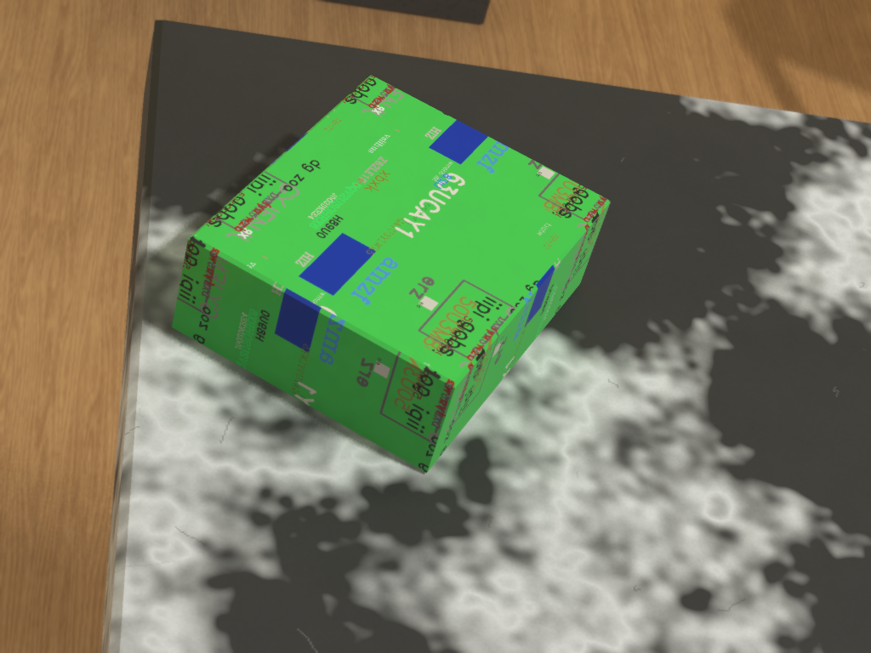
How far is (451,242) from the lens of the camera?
17.87 inches

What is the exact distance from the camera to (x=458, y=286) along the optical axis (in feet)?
1.455

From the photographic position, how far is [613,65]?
86.63 inches

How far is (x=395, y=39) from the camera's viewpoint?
214.4 cm

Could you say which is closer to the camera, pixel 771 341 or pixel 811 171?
pixel 771 341

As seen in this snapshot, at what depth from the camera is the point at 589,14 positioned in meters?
2.262

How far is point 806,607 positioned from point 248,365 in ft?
0.448

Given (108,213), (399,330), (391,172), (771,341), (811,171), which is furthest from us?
(108,213)

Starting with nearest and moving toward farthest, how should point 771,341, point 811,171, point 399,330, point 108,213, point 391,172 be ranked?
1. point 399,330
2. point 391,172
3. point 771,341
4. point 811,171
5. point 108,213

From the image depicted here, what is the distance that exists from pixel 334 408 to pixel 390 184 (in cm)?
5.7

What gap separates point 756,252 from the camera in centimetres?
52.4

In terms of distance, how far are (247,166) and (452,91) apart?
71mm

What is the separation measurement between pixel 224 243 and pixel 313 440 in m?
0.048

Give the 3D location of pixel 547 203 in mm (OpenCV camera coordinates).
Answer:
(27, -29, 472)

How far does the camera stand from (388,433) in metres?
0.439

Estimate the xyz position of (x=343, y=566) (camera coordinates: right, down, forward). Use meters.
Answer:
(-0.020, 0.051, 0.417)

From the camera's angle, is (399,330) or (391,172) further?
(391,172)

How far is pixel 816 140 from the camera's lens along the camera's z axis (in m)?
0.567

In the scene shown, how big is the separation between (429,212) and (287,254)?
0.039m

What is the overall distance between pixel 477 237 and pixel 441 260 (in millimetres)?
13

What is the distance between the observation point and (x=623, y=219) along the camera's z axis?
52.1 cm

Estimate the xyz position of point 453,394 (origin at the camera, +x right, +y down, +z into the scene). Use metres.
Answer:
(0.004, 0.015, 0.424)

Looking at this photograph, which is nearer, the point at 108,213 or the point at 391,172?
the point at 391,172
